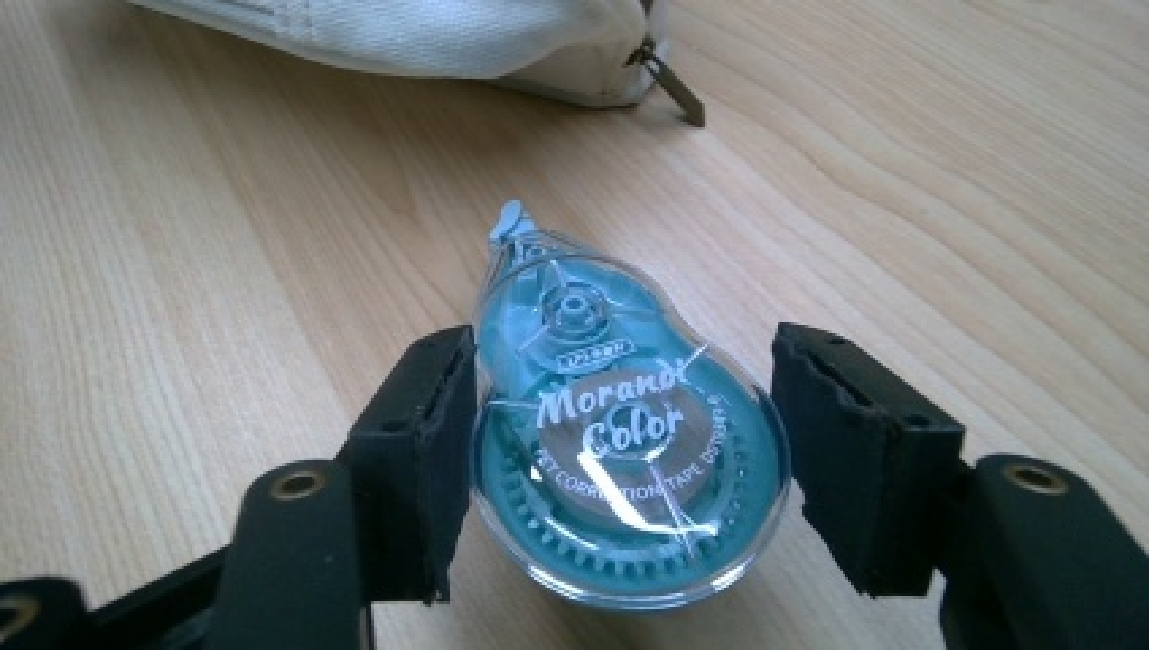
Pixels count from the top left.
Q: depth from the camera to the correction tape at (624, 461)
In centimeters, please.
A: ~8.1 cm.
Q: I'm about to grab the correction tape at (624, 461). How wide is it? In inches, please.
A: ~2.3 in.
